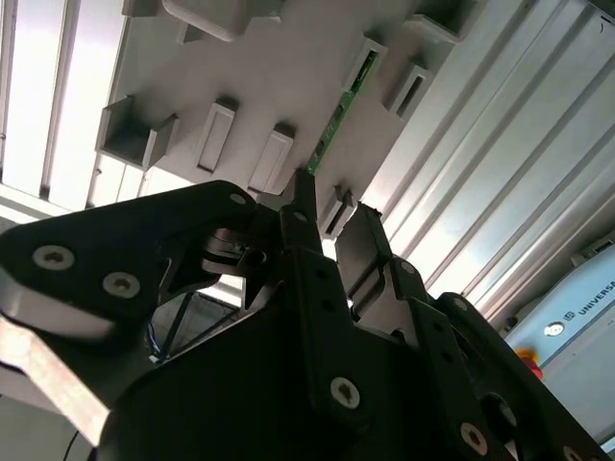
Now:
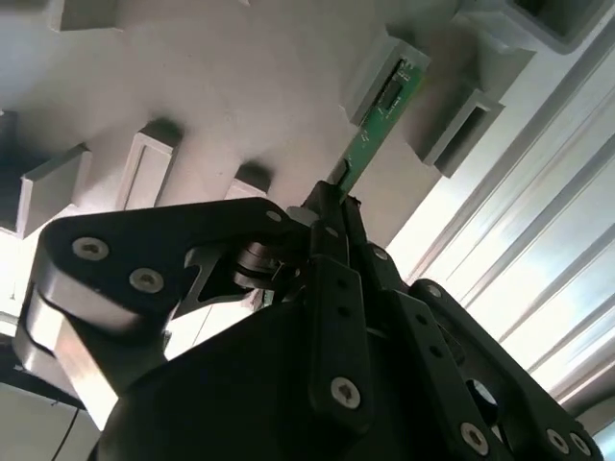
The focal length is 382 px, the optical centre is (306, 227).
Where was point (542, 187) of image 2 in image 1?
[472, 132]
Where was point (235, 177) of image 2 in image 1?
[271, 128]
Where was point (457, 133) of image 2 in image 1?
[408, 93]
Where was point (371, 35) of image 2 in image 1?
[354, 35]
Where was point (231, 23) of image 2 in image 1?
[270, 30]
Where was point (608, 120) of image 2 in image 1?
[508, 85]
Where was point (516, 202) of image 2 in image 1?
[456, 143]
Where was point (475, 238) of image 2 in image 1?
[431, 170]
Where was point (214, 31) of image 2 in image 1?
[260, 35]
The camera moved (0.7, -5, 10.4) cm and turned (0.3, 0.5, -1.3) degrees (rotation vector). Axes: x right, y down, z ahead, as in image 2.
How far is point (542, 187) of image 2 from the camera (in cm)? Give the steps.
Same point in image 1: (472, 132)
Lens distortion: small
Corrected for the turn = (472, 132) rotated by (-0.3, -0.5, 1.3) degrees = (470, 138)
Parallax in x = 470 − 542 = -72 px
Pixels from centre = 470 − 306 = 164 px
Depth = (focal length × move right − pixels from centre × move ahead) ÷ parallax = (382 × 0.7 − 164 × 10.4) ÷ (-72) = (267.4 − 1705.6) ÷ (-72) = -1438.2 ÷ (-72) = 20.0 cm
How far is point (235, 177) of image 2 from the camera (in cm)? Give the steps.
Same point in image 1: (271, 128)
Lens distortion: small
Corrected for the turn = (271, 128) rotated by (-0.3, -0.5, 1.3) degrees = (270, 129)
Parallax in y = 129 − 177 = -48 px
Pixels from centre = 129 − 227 = -98 px
Depth = (focal length × move down − pixels from centre × move ahead) ÷ parallax = (382 × (-5) − (-98) × 10.4) ÷ (-48) = (-1910 − (-1019.2)) ÷ (-48) = -890.8 ÷ (-48) = 18.6 cm
